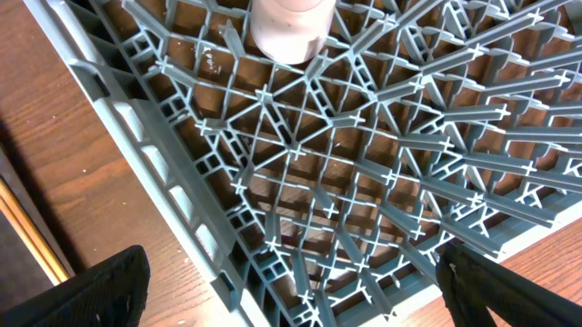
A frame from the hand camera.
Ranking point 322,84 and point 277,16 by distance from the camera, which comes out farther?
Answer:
point 322,84
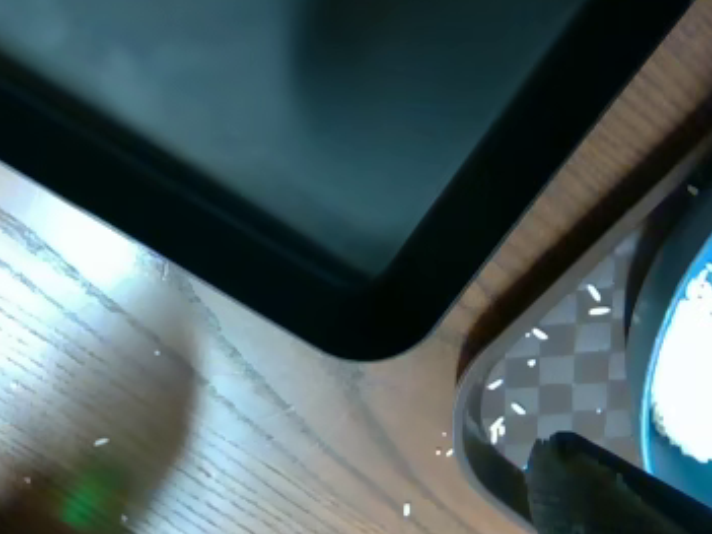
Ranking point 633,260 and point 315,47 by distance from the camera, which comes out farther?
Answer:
point 633,260
